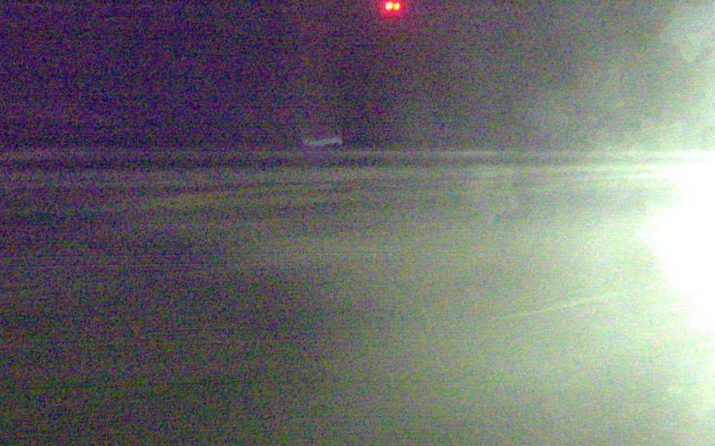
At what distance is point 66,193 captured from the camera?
17.2 m

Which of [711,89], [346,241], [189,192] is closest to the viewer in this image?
[346,241]

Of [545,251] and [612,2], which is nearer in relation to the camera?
[545,251]

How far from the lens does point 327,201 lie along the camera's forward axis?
17600 mm

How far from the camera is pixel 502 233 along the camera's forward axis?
1223cm

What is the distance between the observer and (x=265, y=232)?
12.0 meters

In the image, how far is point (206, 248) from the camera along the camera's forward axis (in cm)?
1020

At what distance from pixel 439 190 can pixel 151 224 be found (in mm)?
9582

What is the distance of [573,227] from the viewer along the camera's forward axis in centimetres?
1353

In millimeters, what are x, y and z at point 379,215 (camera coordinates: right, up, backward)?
(436, 149, -14797)

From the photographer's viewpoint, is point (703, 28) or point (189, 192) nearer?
point (189, 192)

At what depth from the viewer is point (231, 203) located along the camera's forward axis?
16.7 m

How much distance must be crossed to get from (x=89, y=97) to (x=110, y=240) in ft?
42.5

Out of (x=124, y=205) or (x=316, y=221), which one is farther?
(x=124, y=205)

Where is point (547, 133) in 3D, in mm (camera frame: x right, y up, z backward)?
(8123, 3630, -32768)

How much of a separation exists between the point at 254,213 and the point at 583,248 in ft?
21.4

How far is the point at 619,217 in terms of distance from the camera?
595 inches

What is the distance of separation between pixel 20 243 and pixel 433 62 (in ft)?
68.8

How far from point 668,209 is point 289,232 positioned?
30.6 feet

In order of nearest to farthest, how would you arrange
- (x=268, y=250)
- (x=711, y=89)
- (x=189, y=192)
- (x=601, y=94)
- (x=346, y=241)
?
(x=268, y=250), (x=346, y=241), (x=189, y=192), (x=601, y=94), (x=711, y=89)

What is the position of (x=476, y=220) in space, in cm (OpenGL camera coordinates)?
(216, 5, -1414)

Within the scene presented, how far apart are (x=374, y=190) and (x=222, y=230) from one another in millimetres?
7724

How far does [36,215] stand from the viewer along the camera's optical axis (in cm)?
1417
